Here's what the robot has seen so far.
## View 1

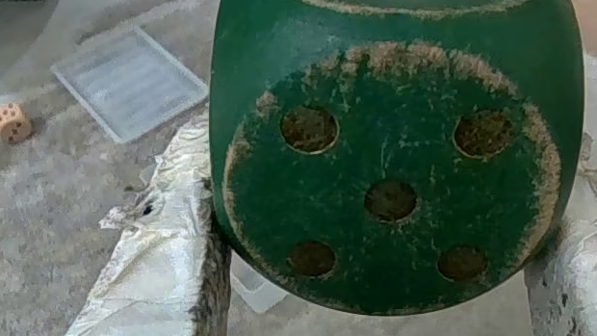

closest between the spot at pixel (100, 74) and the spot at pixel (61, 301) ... spot at pixel (61, 301)
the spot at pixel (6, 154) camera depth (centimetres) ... 103.9
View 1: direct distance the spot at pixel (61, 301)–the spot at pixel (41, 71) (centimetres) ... 52.2
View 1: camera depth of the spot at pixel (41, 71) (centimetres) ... 117.9
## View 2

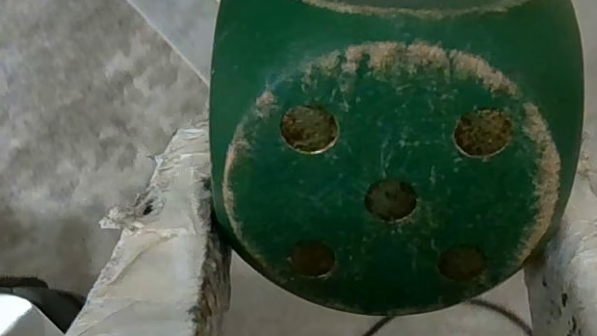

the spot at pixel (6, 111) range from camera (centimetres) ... 70.3
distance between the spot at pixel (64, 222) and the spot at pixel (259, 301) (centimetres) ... 23.2
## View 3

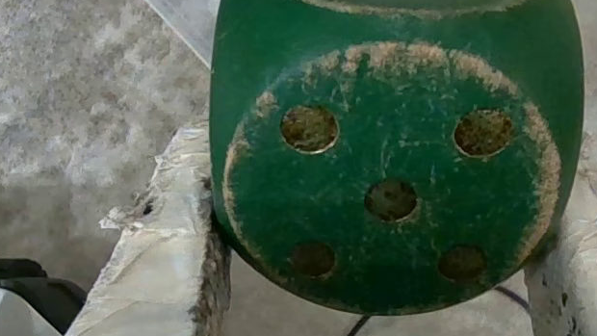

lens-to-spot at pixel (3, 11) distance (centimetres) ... 68.6
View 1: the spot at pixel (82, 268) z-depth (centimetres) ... 88.0
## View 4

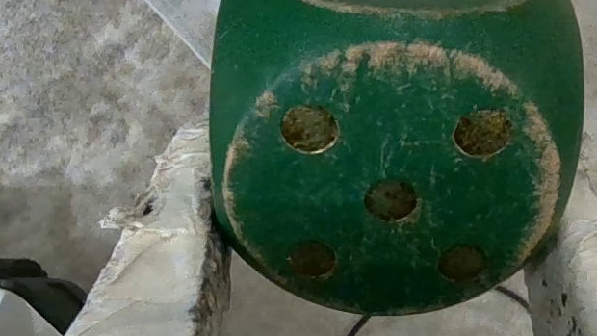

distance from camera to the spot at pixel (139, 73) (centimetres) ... 66.7
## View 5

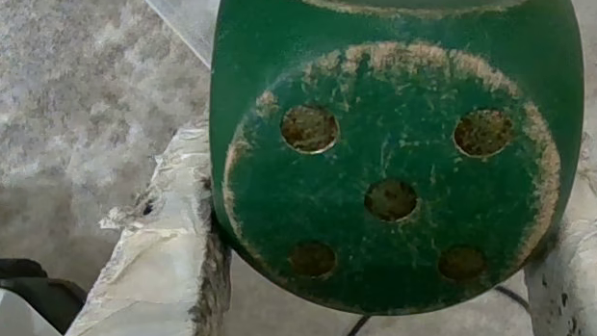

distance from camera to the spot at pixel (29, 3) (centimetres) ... 68.4
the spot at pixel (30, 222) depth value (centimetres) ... 65.9
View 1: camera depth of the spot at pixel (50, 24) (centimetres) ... 128.5
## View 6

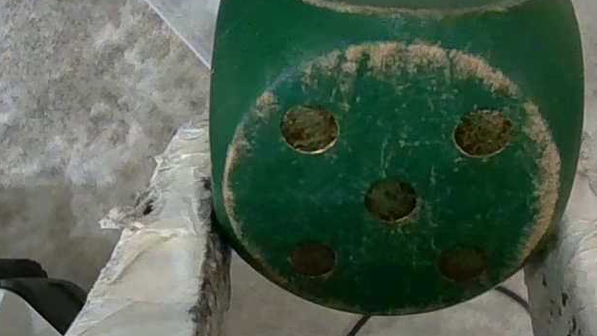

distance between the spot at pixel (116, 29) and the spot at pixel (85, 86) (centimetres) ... 7.0
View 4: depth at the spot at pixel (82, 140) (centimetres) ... 66.4
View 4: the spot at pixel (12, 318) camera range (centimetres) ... 39.3
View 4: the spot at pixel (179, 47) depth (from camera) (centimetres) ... 66.7
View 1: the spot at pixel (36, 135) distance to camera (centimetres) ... 106.6
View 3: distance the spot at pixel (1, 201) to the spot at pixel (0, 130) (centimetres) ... 7.7
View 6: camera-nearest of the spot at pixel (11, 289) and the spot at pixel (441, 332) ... spot at pixel (11, 289)
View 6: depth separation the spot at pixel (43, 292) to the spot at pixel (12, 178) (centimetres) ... 25.2
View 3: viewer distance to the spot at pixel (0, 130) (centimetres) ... 67.2
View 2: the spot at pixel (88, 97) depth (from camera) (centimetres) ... 69.8
